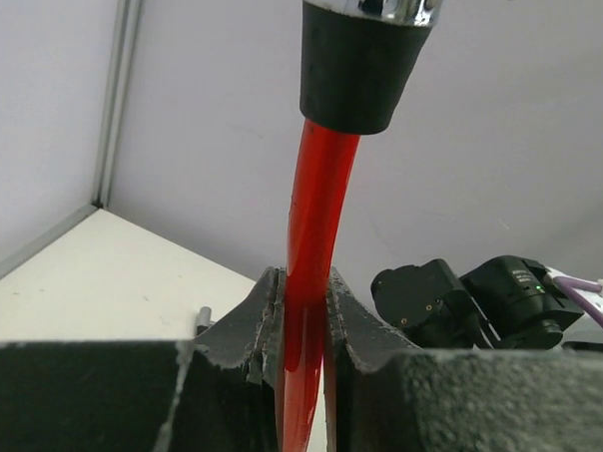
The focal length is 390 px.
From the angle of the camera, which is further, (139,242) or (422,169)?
(139,242)

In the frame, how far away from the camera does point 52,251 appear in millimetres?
700

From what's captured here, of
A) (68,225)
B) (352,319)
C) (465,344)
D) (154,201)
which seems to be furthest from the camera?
(154,201)

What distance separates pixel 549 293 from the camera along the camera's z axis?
338 mm

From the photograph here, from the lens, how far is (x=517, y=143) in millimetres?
650

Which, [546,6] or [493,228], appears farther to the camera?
[493,228]

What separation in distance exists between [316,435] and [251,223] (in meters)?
0.420

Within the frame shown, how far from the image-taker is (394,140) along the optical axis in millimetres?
689

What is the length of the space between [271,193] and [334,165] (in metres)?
0.705

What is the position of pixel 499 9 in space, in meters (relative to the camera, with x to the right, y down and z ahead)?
(0.290, -0.317, 0.563)

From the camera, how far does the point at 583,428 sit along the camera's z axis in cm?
2.9

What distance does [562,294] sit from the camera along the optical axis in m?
0.347

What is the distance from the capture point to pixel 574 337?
0.361 metres

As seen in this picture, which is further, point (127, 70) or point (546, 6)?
point (127, 70)

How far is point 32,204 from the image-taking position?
0.664 meters

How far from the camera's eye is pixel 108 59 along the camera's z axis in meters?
0.685

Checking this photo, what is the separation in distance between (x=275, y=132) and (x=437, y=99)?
0.945ft

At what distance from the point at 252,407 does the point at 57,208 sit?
0.811 meters

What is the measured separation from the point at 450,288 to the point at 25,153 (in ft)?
2.084

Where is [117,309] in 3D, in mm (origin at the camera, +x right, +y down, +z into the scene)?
(-312, 142, 662)

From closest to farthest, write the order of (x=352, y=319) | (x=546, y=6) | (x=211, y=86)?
(x=352, y=319)
(x=546, y=6)
(x=211, y=86)

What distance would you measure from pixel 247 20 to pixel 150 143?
310 mm

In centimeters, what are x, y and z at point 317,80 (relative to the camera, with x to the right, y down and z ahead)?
(0.3, -2.9, 7.7)
